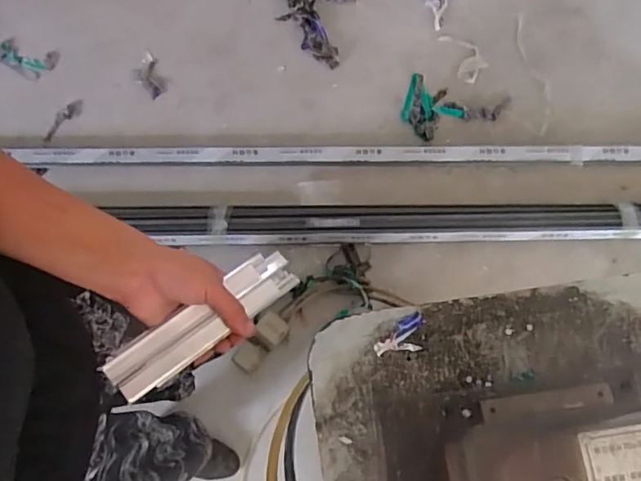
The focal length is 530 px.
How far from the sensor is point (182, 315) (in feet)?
1.602

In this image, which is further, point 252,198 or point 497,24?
point 497,24

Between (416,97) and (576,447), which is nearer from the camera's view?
(576,447)

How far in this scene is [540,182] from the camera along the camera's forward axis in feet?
4.800

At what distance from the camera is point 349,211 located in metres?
1.439

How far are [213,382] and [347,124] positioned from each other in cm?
80.4

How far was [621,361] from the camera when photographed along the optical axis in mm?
556

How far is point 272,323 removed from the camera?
1317 millimetres

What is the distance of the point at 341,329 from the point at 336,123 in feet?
3.471

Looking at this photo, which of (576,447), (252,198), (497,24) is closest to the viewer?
(576,447)

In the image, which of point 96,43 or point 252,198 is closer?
point 252,198

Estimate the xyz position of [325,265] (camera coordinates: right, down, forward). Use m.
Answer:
(0.015, 0.068, 1.441)

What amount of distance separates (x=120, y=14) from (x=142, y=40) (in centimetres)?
12.7

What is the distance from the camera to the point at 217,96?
159.9cm

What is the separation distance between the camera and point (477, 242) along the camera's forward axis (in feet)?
4.679

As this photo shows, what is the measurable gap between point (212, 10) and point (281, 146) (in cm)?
54.3

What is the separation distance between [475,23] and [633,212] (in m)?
0.722

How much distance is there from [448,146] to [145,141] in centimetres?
86.9

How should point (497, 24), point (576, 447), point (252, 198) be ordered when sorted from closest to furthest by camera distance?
point (576, 447)
point (252, 198)
point (497, 24)

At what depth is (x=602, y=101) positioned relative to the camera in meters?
1.581

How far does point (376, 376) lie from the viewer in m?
0.551

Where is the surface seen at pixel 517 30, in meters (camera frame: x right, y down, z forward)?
(0.589, -0.628, 1.581)

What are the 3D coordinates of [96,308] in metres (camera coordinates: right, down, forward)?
(-0.222, 0.068, 0.525)
